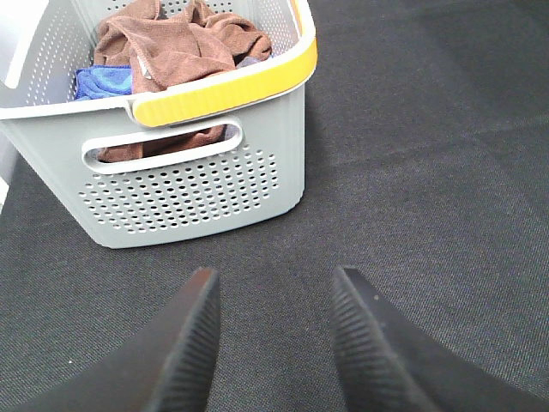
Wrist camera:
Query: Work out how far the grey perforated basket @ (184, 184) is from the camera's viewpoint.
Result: 36.1 cm
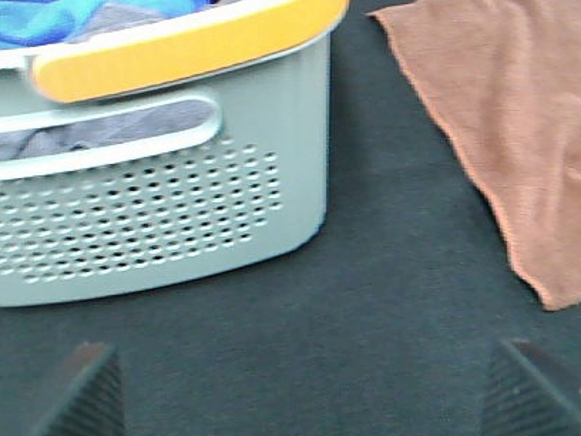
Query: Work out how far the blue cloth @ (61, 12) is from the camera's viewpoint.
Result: 50.0 cm
